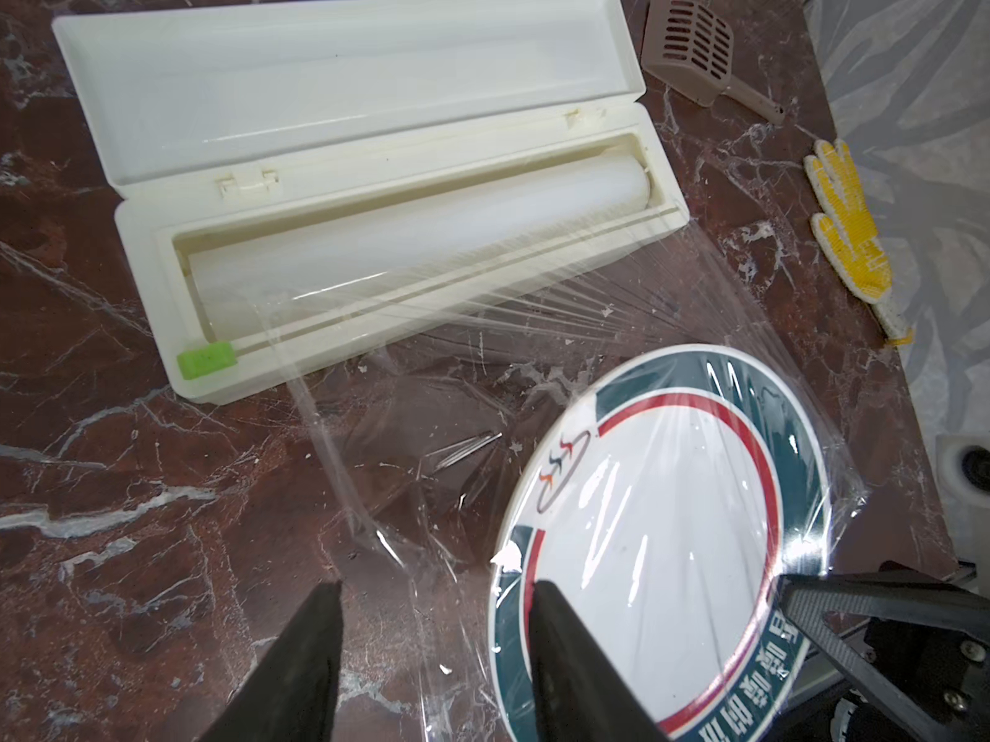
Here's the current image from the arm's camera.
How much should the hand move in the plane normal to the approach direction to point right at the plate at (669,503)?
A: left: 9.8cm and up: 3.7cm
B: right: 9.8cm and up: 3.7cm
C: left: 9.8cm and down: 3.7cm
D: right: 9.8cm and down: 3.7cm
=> D
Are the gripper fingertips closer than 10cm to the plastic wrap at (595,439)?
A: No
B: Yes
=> B
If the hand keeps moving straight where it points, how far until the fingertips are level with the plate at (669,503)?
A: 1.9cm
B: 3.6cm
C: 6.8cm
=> C
